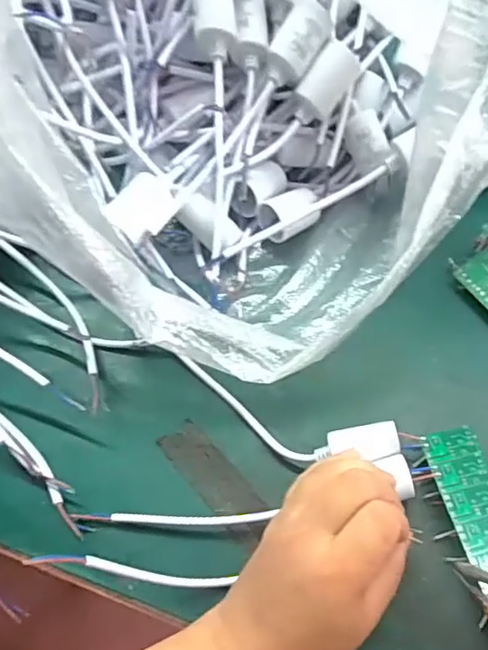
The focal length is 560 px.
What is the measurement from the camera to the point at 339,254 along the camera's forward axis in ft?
1.466

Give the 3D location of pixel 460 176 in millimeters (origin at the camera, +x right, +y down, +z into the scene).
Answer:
(129, -83, 336)

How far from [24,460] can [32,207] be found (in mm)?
156

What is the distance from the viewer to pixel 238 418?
38.4cm

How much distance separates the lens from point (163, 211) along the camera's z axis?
0.425m

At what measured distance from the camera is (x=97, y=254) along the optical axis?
341 mm

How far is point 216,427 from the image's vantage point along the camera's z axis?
0.385 m

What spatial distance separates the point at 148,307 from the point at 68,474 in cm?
12.3

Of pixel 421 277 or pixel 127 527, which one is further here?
pixel 421 277

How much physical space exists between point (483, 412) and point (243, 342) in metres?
0.167

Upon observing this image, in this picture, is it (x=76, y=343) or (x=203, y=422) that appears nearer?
(x=203, y=422)

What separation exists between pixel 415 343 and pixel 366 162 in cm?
14.2

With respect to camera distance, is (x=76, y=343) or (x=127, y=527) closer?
(x=127, y=527)

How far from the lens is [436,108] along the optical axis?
367mm

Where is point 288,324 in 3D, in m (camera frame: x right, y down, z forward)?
(0.036, 0.004, 0.420)

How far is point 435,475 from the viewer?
32.3 cm

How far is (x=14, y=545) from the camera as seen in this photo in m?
0.362

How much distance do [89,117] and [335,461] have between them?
301 millimetres

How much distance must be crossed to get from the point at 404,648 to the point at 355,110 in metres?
0.377

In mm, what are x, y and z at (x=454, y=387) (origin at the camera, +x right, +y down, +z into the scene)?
(147, 45, 371)

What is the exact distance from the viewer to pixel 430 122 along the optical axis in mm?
370
